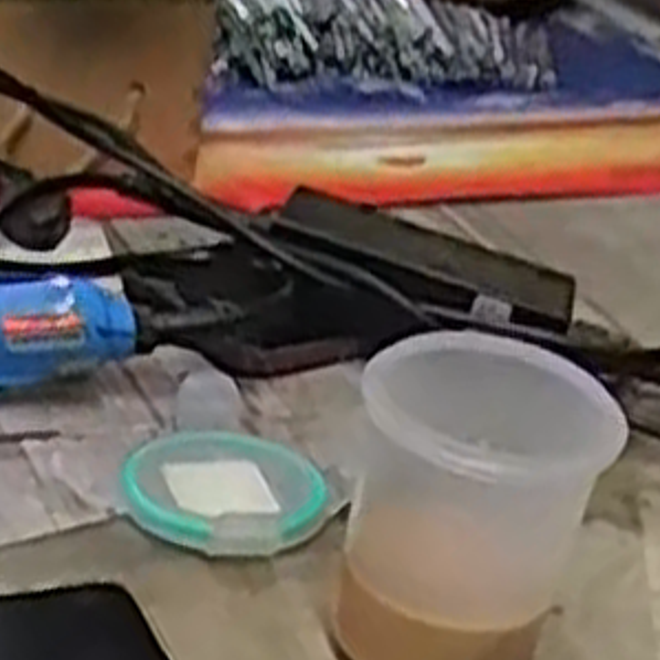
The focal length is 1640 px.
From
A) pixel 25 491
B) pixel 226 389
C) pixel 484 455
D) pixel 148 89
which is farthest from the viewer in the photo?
pixel 148 89

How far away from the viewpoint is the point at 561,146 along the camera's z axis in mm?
916

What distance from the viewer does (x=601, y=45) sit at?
1031 millimetres

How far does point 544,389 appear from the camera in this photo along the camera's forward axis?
491 millimetres

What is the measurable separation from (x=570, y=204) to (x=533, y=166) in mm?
42

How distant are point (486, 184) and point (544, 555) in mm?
401

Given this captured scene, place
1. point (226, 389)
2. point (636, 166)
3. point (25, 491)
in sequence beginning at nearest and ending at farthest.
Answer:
point (25, 491) → point (226, 389) → point (636, 166)

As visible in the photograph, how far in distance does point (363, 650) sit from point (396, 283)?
20.4cm

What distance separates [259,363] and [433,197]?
224mm

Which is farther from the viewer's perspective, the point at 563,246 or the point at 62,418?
the point at 563,246

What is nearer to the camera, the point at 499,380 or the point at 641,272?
the point at 499,380

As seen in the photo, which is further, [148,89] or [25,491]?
[148,89]

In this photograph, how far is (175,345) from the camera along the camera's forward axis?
63.3cm

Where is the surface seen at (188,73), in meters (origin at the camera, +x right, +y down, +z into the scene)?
(-0.065, -0.117, 0.765)

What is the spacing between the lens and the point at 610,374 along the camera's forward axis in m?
0.68

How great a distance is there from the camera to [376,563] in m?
0.50

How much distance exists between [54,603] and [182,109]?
0.33m

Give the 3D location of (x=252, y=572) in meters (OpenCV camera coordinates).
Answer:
(-0.025, 0.081, 0.544)

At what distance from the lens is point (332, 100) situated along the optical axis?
932mm

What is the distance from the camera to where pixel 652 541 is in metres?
0.60

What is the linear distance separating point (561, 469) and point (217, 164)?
389 mm

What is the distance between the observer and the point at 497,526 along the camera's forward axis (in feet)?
1.58

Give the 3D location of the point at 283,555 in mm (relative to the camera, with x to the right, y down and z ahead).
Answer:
(-15, 76, 551)
